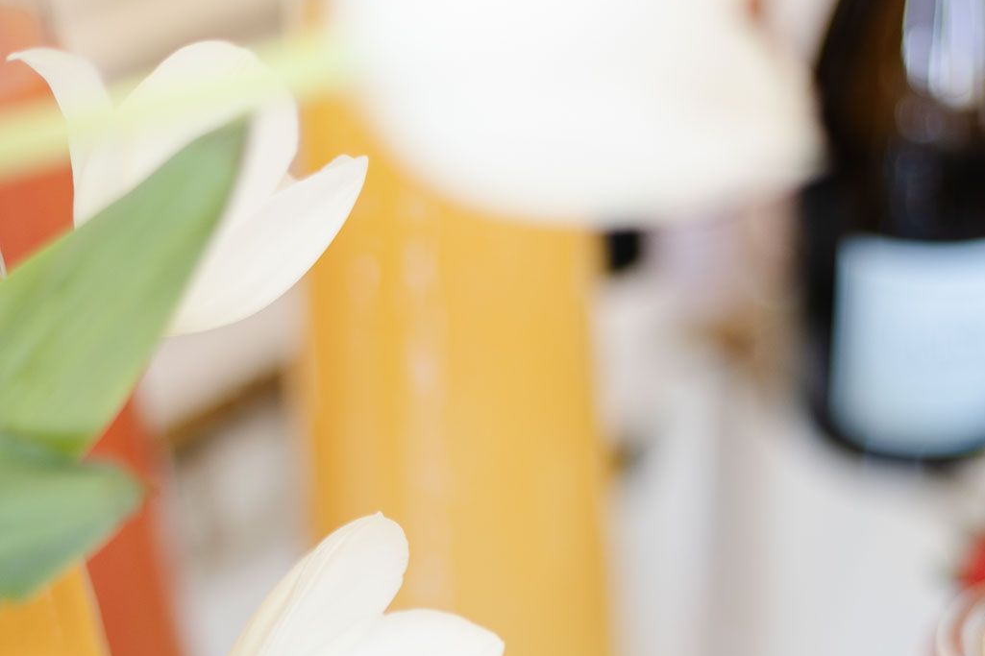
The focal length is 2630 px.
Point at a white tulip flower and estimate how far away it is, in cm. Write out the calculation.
Position in the image: (259, 192)
Edges: (21, 50), (315, 261)
Span in the image = √((315 − 21)² + (261 − 50)²) = 362 px
Physical span ≈ 7.2 cm
Depth = focal length × physical span ÷ span in the image = 2630 × 7.2 ÷ 362 = 52.3 cm
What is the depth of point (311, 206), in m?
0.517
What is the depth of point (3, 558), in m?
0.471
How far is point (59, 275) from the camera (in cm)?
48.7
